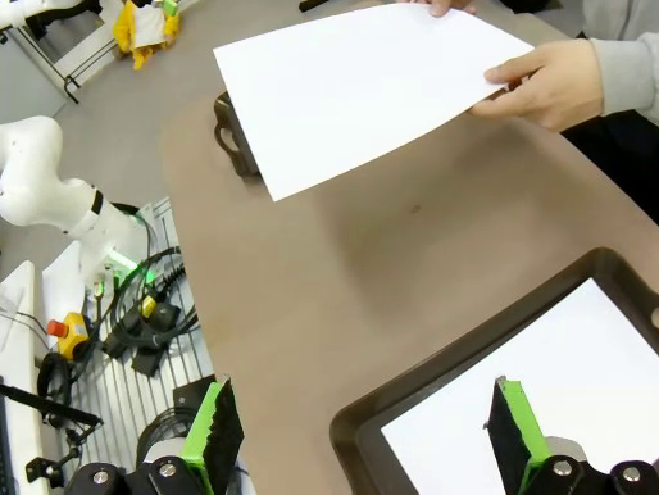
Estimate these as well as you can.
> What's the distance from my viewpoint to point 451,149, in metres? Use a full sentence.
The depth of point 451,149 is 0.66 meters.
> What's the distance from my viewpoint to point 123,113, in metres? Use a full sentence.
The depth of point 123,113 is 3.09 meters.
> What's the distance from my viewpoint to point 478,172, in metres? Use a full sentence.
The depth of point 478,172 is 0.62 meters.
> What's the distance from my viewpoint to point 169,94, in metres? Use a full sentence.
The depth of point 169,94 is 2.94 meters.
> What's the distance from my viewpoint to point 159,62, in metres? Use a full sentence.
The depth of point 159,62 is 3.33 meters.
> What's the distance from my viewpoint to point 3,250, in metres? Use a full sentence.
The depth of point 3,250 is 2.93 meters.
